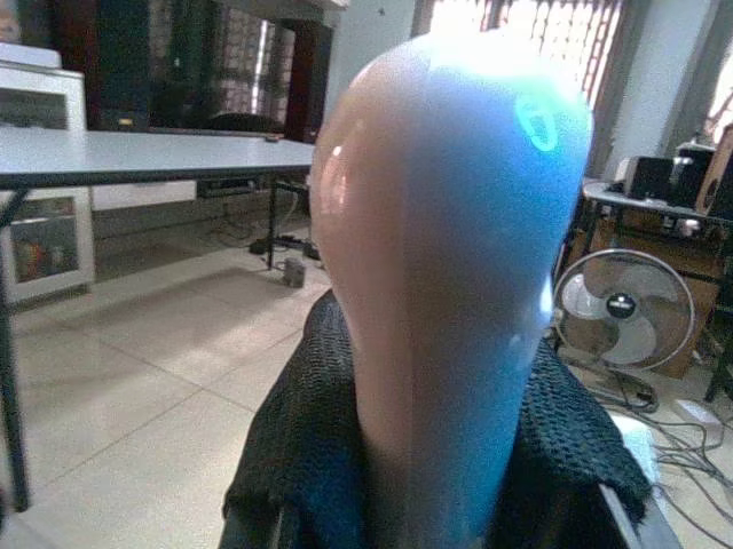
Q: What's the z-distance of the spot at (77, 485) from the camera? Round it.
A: 0.94m
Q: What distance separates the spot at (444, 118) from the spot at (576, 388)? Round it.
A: 0.04m
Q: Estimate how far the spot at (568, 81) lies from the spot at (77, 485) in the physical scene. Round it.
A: 1.16m
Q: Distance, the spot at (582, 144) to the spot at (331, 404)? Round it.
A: 0.05m
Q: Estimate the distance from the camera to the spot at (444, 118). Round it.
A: 0.05m
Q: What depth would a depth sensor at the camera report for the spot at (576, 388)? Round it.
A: 0.06m
